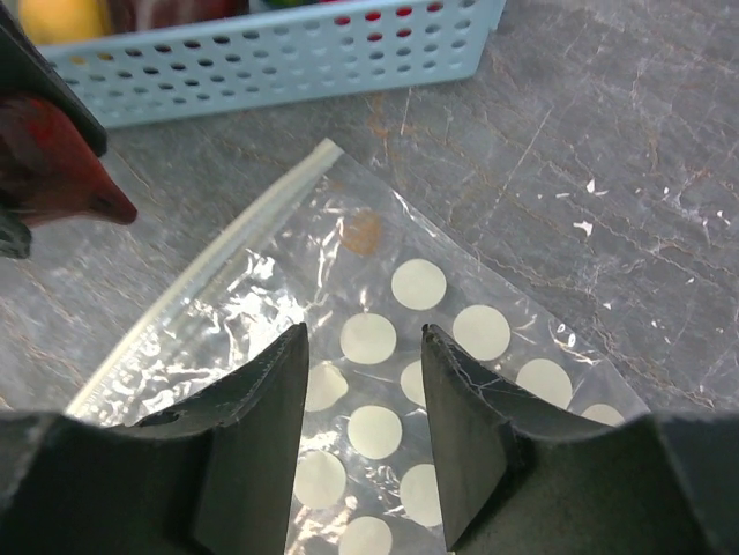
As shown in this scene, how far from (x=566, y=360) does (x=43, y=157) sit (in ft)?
0.804

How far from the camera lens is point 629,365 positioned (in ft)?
0.803

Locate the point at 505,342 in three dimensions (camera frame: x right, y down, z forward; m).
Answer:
(0.070, 0.033, 0.232)

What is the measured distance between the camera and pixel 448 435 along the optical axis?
10.0cm

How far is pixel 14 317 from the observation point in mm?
277

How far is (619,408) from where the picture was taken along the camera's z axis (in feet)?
0.787

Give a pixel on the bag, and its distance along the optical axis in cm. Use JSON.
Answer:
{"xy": [392, 347], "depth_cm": 23.6}

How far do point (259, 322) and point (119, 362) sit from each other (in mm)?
86

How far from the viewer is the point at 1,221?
13.4cm

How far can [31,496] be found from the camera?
0.107 ft

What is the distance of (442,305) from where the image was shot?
25.2 cm

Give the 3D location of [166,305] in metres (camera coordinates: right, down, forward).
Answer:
(-0.121, 0.016, 0.268)

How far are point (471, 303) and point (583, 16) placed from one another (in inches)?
7.71

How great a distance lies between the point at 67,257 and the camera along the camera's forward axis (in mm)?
281

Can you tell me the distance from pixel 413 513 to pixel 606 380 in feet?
0.405

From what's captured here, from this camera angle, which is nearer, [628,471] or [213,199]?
[628,471]

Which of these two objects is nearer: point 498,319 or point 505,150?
point 498,319

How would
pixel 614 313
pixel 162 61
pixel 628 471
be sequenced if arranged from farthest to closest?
pixel 614 313
pixel 162 61
pixel 628 471

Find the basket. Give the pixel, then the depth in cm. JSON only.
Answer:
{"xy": [288, 53], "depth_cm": 23.2}
